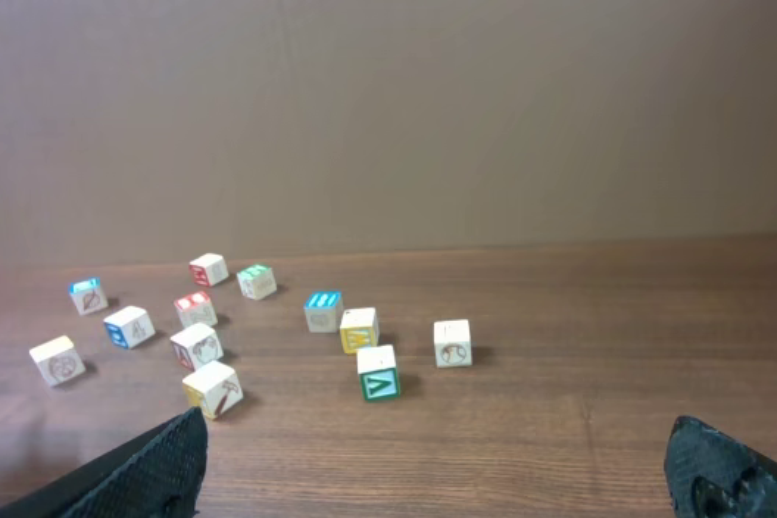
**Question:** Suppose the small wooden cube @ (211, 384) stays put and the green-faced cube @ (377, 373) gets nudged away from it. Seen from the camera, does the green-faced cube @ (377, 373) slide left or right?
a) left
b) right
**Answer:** b

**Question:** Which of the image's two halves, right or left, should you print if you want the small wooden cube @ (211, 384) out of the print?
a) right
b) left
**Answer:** a

